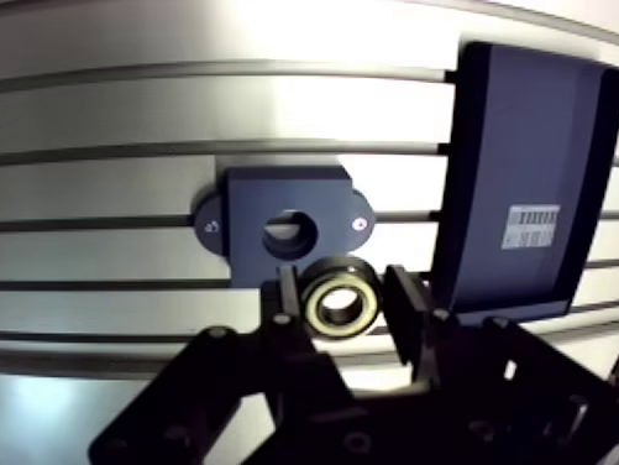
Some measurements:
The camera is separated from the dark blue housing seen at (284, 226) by 0.314 metres.
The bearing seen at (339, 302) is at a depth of 0.188 metres.
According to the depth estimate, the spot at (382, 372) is 0.384 metres from the camera.
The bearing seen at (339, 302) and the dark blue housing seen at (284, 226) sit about 0.133 metres from each other.
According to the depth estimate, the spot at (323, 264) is 0.181 metres from the camera.
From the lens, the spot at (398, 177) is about 0.316 metres away.
